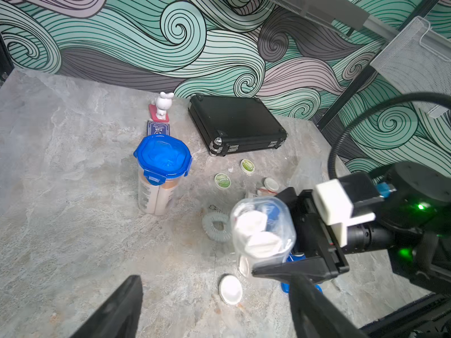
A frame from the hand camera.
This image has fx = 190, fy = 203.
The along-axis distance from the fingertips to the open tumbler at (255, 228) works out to 3.7 inches.
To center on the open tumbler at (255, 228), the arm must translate right.
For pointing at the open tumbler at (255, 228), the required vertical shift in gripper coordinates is down.
